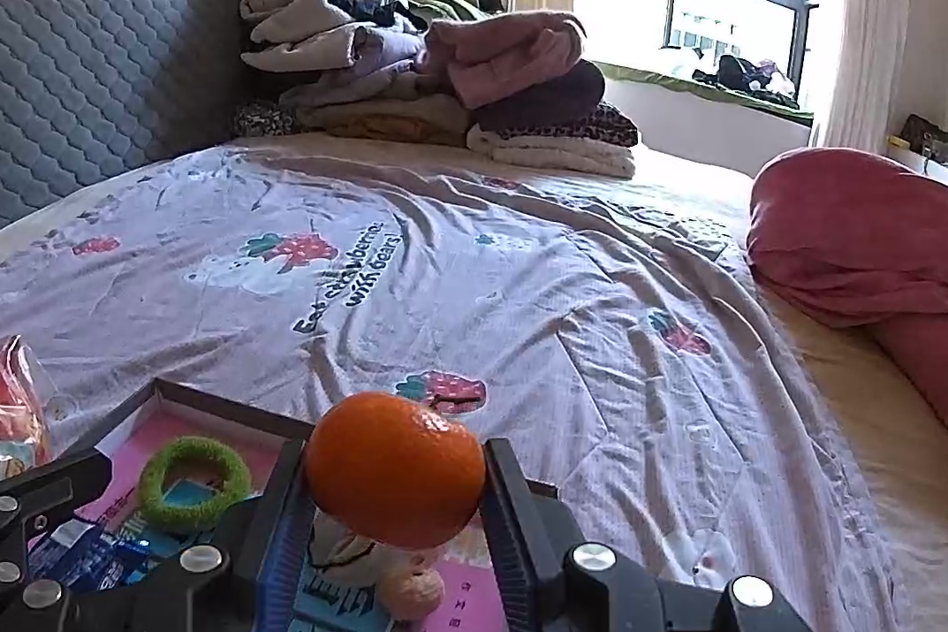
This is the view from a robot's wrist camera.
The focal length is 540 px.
Q1. Toward the orange at pixel column 392, row 468: must the grey quilted headboard at pixel column 49, row 86 shift left or right in the frame?
A1. right

Q2. Does the orange at pixel column 392, row 468 exceed the width that fits between gripper fingers opened to 5 centimeters? True or false?
A2. false

Q3. Where is the grey quilted headboard at pixel column 49, row 86 vertically in the frame compared to the orange at pixel column 392, row 468, up or down?
A3. up

Q4. With the camera as the reference point, is the orange at pixel column 392, row 468 farther or closer than the grey quilted headboard at pixel column 49, row 86?
A4. closer

